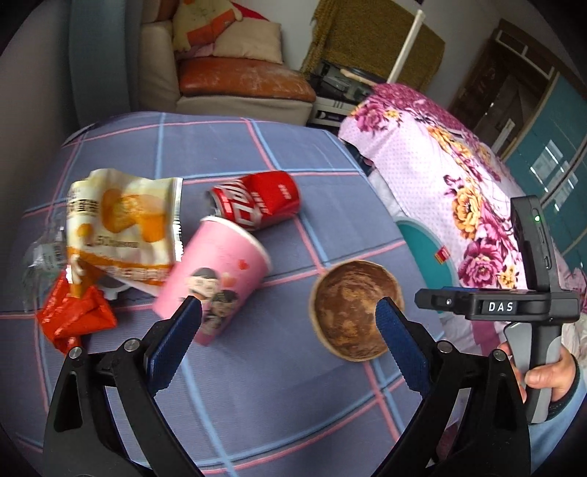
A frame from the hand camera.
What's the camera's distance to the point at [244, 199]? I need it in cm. 21.2 cm
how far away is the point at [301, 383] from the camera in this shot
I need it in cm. 17.3 cm
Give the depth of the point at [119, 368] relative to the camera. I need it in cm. 5.2 cm
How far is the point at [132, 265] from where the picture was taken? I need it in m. 0.147 m
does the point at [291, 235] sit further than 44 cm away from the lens no
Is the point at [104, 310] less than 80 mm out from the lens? no
